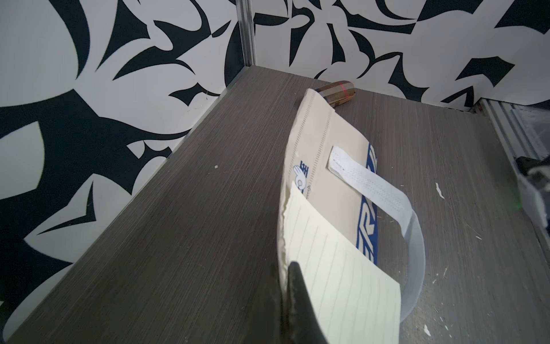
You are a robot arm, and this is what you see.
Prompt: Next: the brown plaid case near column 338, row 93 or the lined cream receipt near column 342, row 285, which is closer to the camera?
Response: The lined cream receipt.

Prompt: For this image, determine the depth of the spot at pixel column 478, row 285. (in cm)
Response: 29.1 cm.

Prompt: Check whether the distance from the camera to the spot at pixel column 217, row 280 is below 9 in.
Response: Nope.

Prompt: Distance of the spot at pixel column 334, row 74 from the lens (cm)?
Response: 63.7 cm.

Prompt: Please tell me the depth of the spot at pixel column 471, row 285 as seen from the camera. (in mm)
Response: 291 mm.

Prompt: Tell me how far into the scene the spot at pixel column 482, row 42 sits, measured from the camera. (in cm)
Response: 47.6 cm.

